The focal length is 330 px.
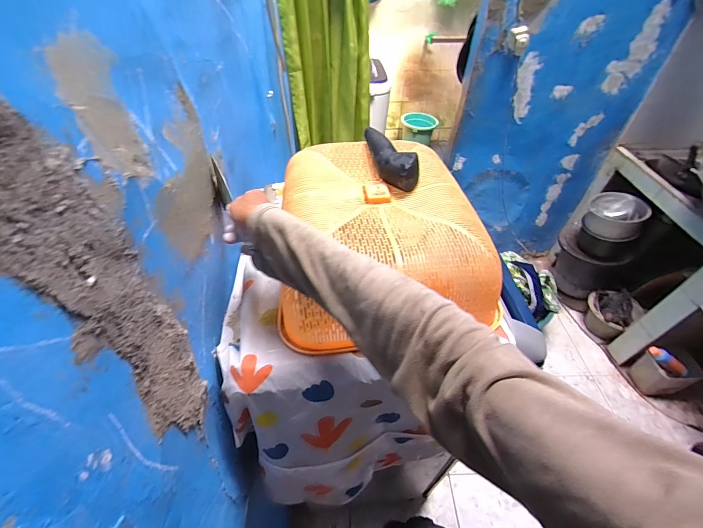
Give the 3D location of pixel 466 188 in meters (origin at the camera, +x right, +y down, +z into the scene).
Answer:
(0.631, -0.413, 1.798)

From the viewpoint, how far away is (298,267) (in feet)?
1.21

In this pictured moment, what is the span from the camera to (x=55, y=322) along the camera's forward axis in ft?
0.73

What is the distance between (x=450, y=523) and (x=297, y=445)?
40.79 inches

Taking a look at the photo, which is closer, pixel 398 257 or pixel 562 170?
pixel 398 257

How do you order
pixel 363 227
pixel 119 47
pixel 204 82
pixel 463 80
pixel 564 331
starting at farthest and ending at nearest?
1. pixel 564 331
2. pixel 463 80
3. pixel 204 82
4. pixel 363 227
5. pixel 119 47

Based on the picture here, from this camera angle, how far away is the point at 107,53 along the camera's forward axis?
29.3cm

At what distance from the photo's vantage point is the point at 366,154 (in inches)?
24.21

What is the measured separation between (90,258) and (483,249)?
417 millimetres

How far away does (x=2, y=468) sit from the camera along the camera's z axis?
0.18 m

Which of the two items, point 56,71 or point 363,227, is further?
point 363,227

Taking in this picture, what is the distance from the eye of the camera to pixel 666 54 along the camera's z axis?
4.599 ft

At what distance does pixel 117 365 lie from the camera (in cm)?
28.3

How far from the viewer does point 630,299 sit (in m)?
1.63

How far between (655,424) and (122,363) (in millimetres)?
1971

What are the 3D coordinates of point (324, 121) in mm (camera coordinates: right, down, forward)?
(-123, -655, 1508)

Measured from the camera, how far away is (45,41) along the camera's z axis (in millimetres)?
230

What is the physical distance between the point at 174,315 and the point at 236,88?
0.52 meters

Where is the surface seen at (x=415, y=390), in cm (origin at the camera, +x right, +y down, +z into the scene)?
(6.0, 11.9, 30.8)

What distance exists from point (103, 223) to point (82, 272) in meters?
0.05

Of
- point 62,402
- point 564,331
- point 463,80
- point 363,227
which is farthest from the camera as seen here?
point 564,331

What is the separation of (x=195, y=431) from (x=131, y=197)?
0.977 ft

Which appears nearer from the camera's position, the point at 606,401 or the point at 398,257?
the point at 398,257
